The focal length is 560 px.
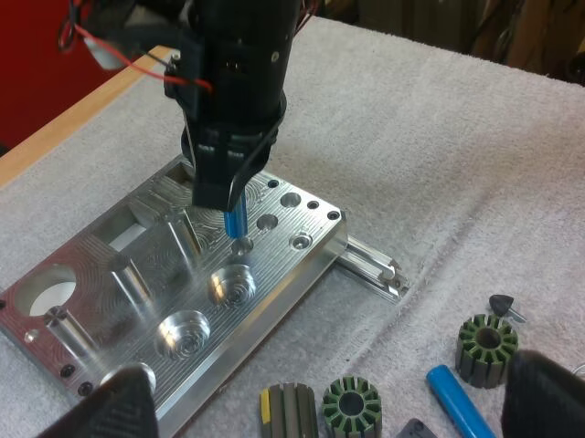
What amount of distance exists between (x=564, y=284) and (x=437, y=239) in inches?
4.14

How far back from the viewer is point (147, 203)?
18.88 inches

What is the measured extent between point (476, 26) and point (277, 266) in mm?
835

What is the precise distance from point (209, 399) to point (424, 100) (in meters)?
0.39

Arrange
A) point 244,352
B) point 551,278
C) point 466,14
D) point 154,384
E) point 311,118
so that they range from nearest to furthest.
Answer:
point 154,384, point 244,352, point 551,278, point 311,118, point 466,14

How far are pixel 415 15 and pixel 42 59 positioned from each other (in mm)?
749

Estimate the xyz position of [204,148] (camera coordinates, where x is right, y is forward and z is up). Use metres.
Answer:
(-0.057, 0.320, 0.046)

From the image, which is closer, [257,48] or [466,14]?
[257,48]

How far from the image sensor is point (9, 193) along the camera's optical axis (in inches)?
23.07

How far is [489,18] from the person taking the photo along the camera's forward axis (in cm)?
101.7

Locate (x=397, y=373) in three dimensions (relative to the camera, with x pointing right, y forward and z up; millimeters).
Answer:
(68, 411, -107)

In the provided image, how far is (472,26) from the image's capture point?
107.0cm

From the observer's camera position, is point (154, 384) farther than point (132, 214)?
No

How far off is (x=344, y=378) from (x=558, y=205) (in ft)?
0.86

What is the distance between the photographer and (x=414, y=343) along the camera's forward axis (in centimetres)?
42.5

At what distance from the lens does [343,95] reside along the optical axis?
0.64m

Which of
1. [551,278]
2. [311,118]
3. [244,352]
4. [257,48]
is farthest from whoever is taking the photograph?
[311,118]

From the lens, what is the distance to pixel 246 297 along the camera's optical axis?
0.40 m

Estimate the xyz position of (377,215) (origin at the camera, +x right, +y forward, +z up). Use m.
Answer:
(0.068, 0.512, 0.012)

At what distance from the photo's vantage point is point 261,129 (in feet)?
1.06

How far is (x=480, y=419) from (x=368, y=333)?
0.10 meters

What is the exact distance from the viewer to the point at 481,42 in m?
1.06
